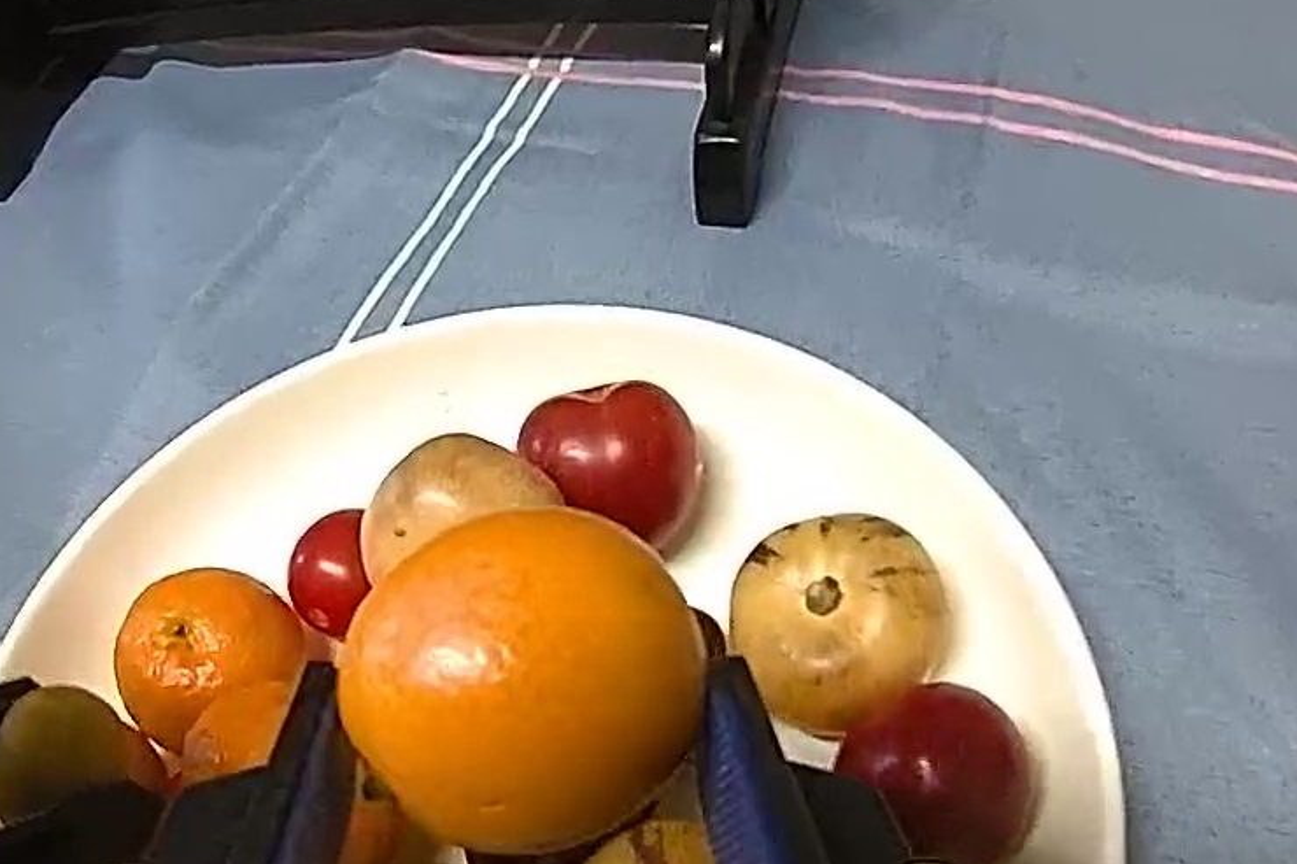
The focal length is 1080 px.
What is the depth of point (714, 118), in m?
0.325
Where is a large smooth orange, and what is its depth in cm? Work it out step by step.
Pixel: (523, 675)
Edges: (385, 785), (670, 575)
Size in the image = √((670 - 385)² + (785 - 575)²) = 354 px
Actual size ≈ 3.6 cm
Distance = focal length · actual size / size in the image = 1080 · 3.6 / 354 = 11.0 cm
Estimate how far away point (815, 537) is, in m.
0.213
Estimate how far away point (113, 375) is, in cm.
34.5
